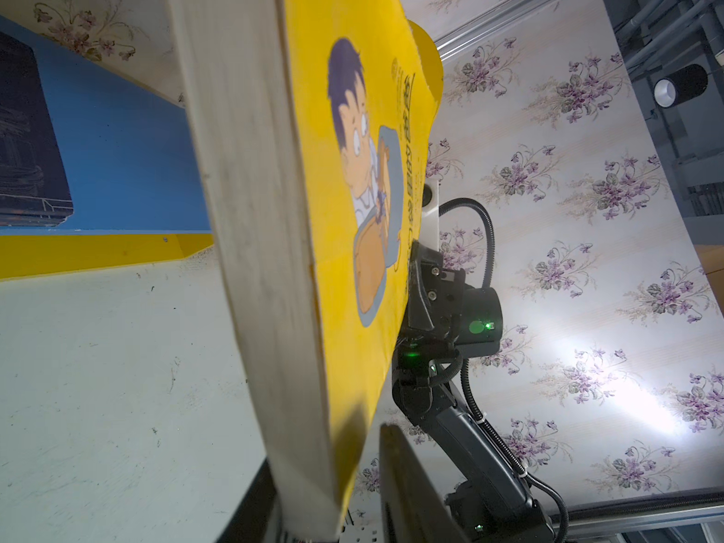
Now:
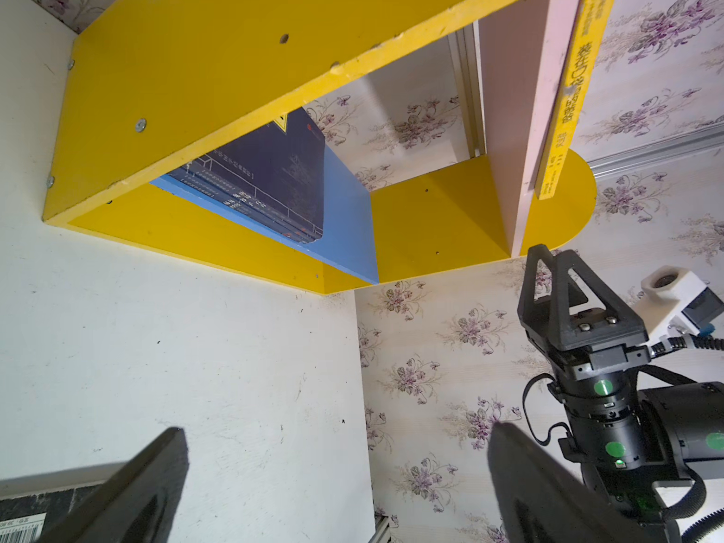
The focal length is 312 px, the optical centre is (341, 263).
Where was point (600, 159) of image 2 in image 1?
[454, 31]
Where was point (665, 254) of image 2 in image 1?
[519, 126]
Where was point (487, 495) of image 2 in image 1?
hidden
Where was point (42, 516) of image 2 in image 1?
out of view
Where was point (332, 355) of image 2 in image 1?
[214, 321]
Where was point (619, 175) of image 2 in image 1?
[474, 47]
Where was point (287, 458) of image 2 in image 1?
[172, 457]
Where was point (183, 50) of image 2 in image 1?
out of view
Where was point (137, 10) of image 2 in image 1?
out of view
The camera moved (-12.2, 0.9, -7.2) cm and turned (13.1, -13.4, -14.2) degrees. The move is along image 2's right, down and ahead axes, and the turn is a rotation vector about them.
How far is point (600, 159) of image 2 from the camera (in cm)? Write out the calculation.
In image 1: (454, 31)
Lens distortion: small, but non-square pixels can throw off triangulation
Depth ≈ 74.7 cm
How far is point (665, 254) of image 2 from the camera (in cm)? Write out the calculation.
In image 1: (519, 126)
Lens distortion: small, but non-square pixels can throw off triangulation
Depth ≈ 68.7 cm
